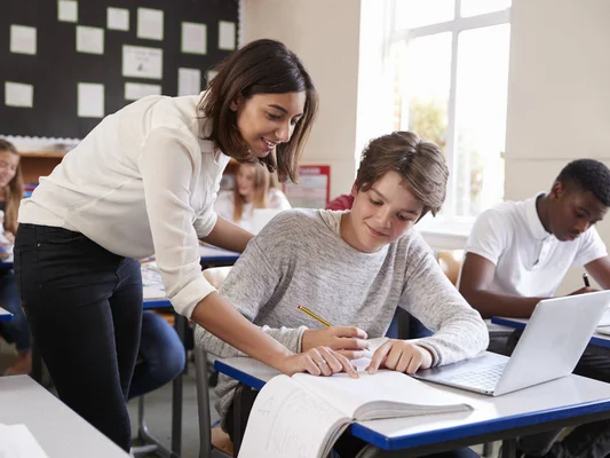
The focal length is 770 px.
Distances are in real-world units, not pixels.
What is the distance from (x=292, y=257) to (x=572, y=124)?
239 cm

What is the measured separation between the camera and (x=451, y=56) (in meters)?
4.71

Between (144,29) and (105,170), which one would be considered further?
(144,29)

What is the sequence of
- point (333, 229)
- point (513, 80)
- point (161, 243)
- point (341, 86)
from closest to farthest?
point (161, 243)
point (333, 229)
point (513, 80)
point (341, 86)

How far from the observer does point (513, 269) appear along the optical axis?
9.12 feet

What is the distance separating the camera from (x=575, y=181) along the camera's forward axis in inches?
103

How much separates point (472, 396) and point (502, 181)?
111 inches

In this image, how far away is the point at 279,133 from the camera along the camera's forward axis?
151 centimetres

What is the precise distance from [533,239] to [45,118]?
3565 millimetres

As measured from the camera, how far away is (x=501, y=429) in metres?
1.21

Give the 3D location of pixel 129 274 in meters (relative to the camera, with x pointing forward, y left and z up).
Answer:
(1.76, 0.40, -0.10)

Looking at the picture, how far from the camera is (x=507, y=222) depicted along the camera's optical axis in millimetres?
2733

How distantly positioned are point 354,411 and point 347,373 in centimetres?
20

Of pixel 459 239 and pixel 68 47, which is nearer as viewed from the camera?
pixel 459 239

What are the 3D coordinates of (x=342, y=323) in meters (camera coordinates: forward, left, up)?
(1.77, -0.09, -0.22)

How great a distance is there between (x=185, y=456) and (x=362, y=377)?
68.9 inches

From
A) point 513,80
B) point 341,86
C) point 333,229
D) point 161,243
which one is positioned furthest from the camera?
point 341,86

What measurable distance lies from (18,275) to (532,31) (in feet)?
9.97

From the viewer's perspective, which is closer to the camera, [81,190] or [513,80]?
[81,190]

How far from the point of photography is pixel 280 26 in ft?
18.1

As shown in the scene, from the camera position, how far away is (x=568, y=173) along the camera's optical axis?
2636 mm

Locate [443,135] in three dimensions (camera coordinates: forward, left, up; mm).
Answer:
(4777, -863, 581)

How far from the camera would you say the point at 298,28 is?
5410 mm
